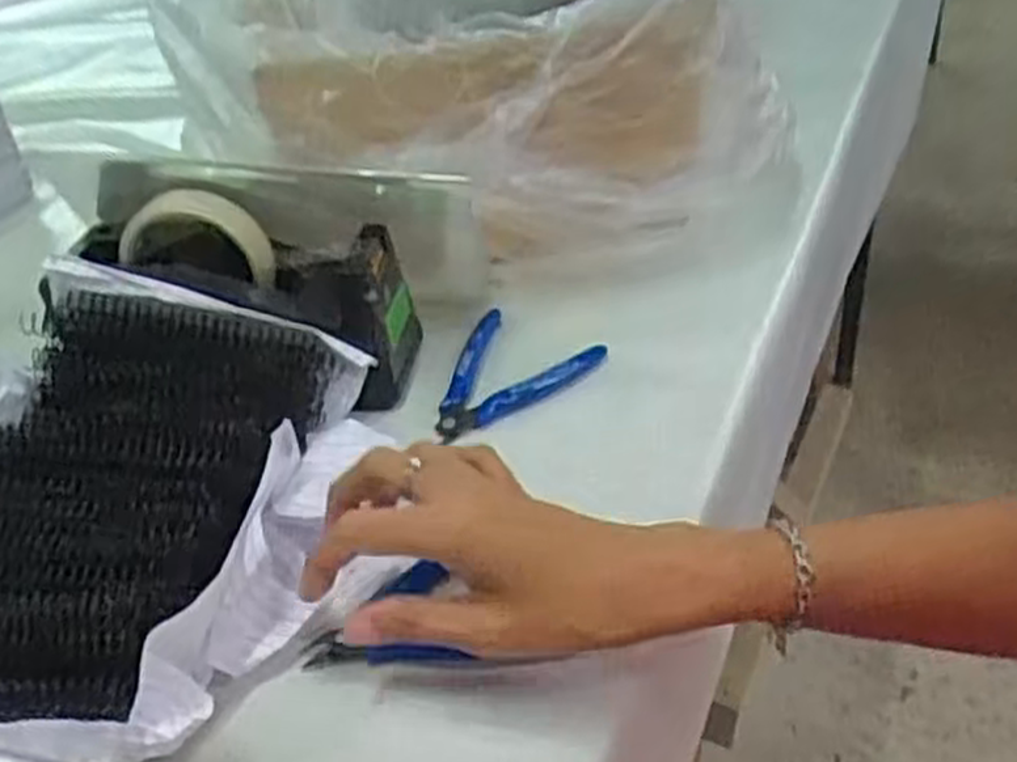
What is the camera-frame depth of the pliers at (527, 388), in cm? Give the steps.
Edge pixels: (435, 428), (607, 346)
Actual size across the line of sight ≈ 11.4 cm
Apparent size = sqrt((607 - 435)^2 + (428 - 346)^2) = 191 px
Focal length ≈ 1030 px
Distance = focal length * actual size / apparent size = 1030 * 11.4 / 191 = 61.5 cm
